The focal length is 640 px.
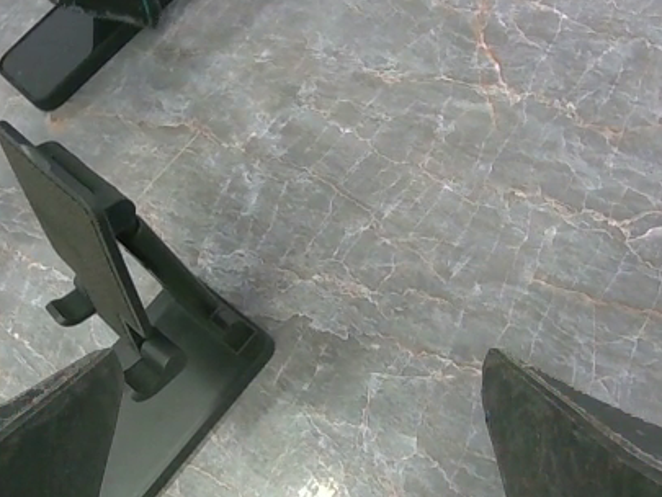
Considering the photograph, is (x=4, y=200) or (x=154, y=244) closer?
(x=154, y=244)

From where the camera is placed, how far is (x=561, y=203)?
297 mm

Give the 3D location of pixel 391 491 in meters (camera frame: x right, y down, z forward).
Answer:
(0.025, 0.099, 0.256)

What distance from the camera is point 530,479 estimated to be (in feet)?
0.390

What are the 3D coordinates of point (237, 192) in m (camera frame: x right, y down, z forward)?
(-0.052, -0.031, 0.353)

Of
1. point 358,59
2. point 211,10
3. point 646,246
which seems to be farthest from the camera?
point 211,10

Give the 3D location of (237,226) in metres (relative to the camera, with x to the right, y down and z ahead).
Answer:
(-0.050, -0.012, 0.342)

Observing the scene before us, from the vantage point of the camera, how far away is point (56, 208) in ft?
0.708

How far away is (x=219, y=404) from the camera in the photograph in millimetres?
290

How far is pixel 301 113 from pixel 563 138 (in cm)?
14.2

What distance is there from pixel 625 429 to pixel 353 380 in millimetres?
192

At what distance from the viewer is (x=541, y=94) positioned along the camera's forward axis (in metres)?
0.328

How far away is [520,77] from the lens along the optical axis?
13.25 inches

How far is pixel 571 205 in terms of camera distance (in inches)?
11.61

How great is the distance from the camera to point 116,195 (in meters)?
0.204

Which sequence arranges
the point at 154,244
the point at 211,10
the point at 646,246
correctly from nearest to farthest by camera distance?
the point at 154,244, the point at 646,246, the point at 211,10

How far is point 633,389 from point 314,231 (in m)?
0.161

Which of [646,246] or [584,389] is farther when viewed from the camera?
[646,246]

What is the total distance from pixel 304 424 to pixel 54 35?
345mm

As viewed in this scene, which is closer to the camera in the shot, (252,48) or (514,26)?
(514,26)

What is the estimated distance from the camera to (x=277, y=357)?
0.299m

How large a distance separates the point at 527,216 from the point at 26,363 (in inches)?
10.63

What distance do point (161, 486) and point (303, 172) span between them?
17.4 centimetres
